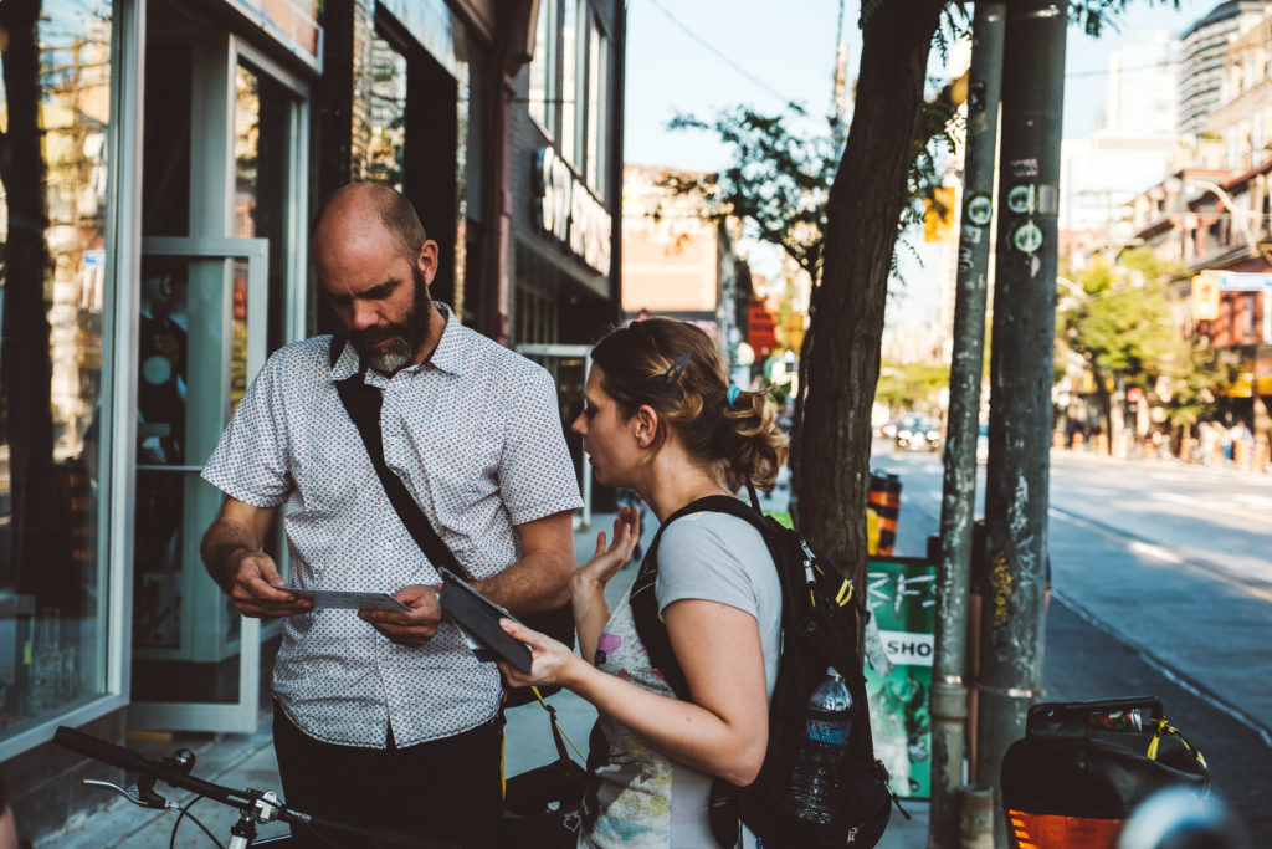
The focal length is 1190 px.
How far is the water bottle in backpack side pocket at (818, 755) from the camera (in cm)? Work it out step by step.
Opposite edges: (835, 668), (807, 822)
Real span ≈ 24.6 cm
Span in pixels = √((835 - 807)² + (822 - 668)²) = 157 px
Depth = focal length · real span / span in pixels = 1190 · 24.6 / 157 = 186.5 cm
